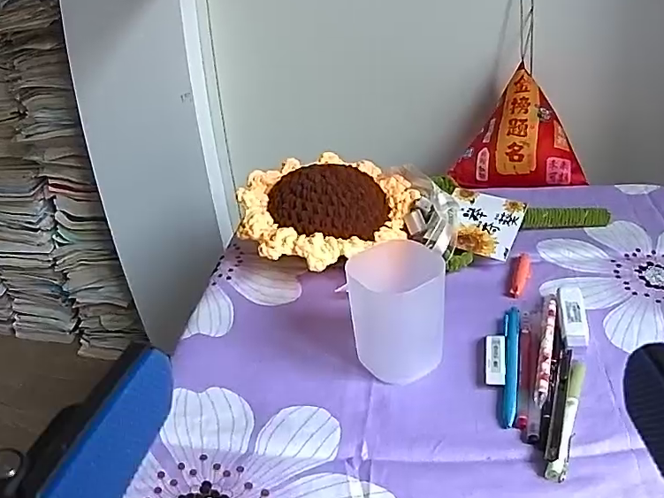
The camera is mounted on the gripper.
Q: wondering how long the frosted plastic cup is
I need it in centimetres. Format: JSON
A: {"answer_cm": 11.6}
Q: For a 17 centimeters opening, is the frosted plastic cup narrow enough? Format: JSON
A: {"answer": true}
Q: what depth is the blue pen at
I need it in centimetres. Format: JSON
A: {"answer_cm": 48.2}
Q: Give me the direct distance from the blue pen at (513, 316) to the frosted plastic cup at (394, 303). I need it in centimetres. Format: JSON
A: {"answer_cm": 14.8}
